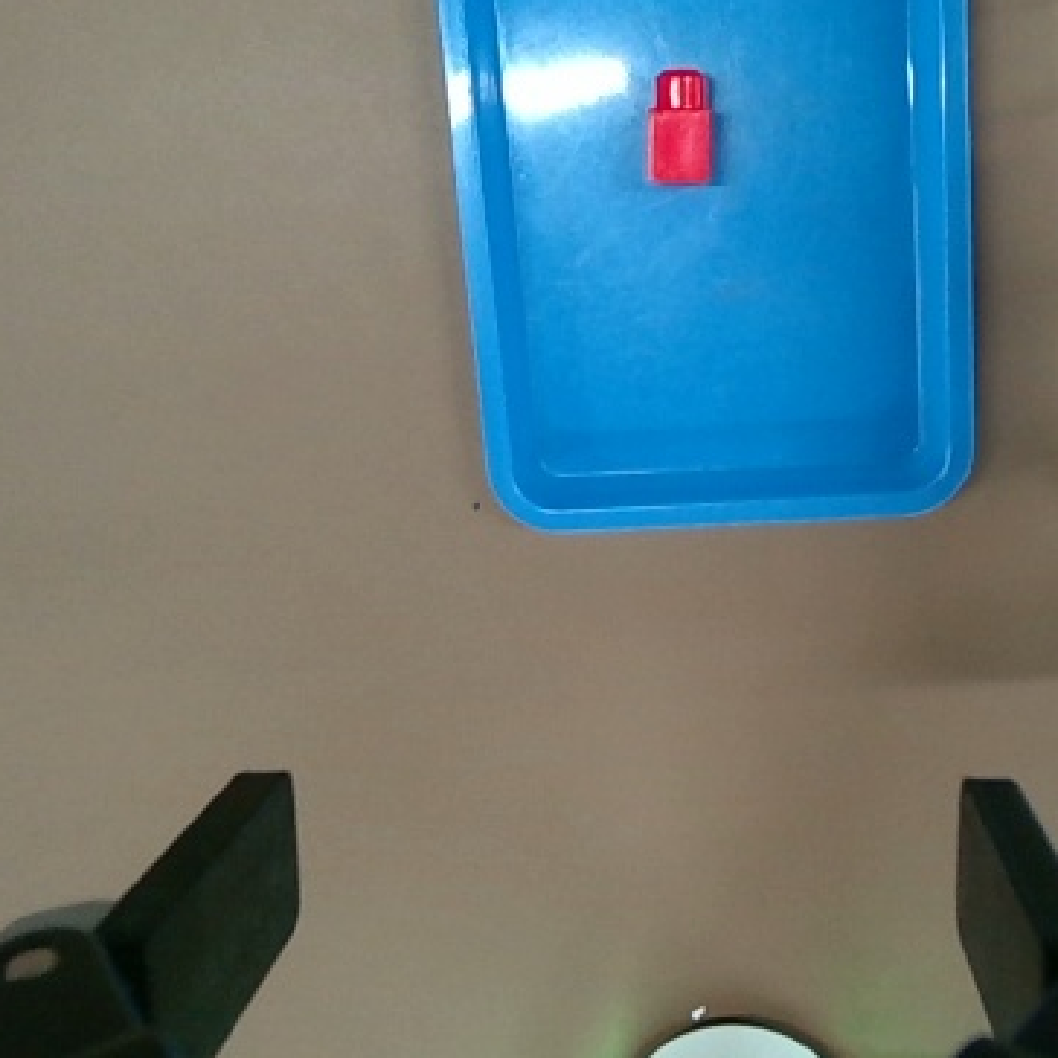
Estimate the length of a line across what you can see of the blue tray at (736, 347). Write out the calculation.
Physical span ~ 26.5 cm
Edges: (460, 215), (965, 183)
Apparent span = sqrt((965 - 460)**2 + (215 - 183)**2) = 506 px
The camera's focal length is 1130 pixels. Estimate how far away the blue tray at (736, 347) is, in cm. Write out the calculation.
Distance = focal length * physical span / apparent span = 1130 * 26.5 / 506 = 59.2 cm
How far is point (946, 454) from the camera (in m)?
0.613
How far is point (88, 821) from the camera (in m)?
0.715
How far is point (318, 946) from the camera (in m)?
0.729
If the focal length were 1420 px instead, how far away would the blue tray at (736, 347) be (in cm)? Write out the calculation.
Distance = focal length * physical span / apparent span = 1420 * 26.5 / 506 = 74.4 cm
